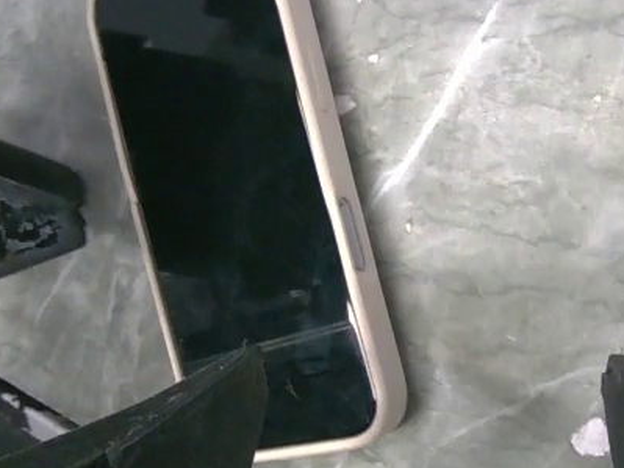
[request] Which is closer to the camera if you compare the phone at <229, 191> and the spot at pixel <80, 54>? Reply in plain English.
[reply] The phone at <229, 191> is in front.
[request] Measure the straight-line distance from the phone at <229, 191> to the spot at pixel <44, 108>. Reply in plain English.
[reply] The distance is about 4.1 in.
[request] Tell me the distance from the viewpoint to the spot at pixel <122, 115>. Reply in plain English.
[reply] The depth is 8.7 in.
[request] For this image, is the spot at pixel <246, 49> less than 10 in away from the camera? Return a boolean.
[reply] True
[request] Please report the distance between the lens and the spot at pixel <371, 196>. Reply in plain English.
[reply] Estimated at 7.1 in.
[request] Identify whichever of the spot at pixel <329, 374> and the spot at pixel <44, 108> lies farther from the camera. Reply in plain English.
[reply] The spot at pixel <44, 108> lies farther out.
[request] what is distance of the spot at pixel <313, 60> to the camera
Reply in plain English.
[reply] Around 7.1 in.
